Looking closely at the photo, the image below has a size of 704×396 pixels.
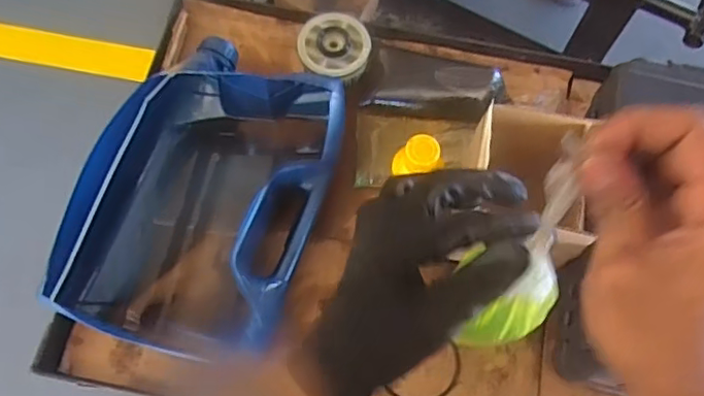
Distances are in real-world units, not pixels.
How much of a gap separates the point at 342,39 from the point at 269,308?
0.311 m

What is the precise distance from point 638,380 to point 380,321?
0.463ft

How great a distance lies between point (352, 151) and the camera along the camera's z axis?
2.284 ft

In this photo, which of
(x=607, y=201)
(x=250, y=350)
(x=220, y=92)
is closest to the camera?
(x=607, y=201)

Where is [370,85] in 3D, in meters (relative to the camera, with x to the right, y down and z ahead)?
(0.022, -0.135, 0.720)

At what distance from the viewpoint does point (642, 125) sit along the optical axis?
26.6 cm

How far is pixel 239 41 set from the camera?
743 mm

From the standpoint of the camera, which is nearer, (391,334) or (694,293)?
(694,293)

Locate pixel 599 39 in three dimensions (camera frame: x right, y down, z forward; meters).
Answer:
(0.344, -0.220, 0.832)

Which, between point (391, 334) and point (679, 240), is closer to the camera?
point (679, 240)

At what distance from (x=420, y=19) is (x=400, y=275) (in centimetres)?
141.4

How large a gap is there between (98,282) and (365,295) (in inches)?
14.38

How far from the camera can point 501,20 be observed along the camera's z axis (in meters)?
1.709

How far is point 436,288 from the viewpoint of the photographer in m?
0.349

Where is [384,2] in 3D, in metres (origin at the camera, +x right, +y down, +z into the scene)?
(0.095, -0.561, 1.731)

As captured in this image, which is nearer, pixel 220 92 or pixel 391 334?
pixel 391 334

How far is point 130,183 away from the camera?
25.45 inches

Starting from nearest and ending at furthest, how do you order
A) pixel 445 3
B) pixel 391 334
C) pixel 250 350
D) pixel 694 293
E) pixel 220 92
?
1. pixel 694 293
2. pixel 391 334
3. pixel 250 350
4. pixel 220 92
5. pixel 445 3

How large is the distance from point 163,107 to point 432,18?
44.39 inches

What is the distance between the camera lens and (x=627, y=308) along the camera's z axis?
0.857 feet

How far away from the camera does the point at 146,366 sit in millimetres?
620

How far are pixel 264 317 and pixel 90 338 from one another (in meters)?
0.210

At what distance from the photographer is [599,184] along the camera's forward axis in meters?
0.278
